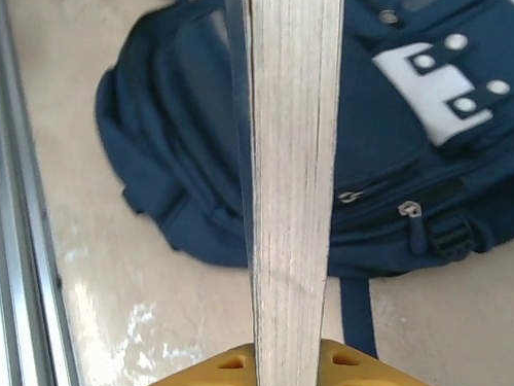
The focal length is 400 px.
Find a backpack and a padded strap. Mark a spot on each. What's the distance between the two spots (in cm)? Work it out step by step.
Backpack: at (477, 130), depth ≈ 32.3 cm
Padded strap: at (356, 297), depth ≈ 31.7 cm
Gap in the image plane ≈ 16.7 cm
Depth gap = 32.3 - 31.7 = 0.6 cm
Total distance = √(gap in the image plane² + depth gap²) = √(16.7² + 0.6²) = 16.7 cm
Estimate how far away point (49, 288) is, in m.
0.32
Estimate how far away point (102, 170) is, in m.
0.38
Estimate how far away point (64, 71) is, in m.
0.43
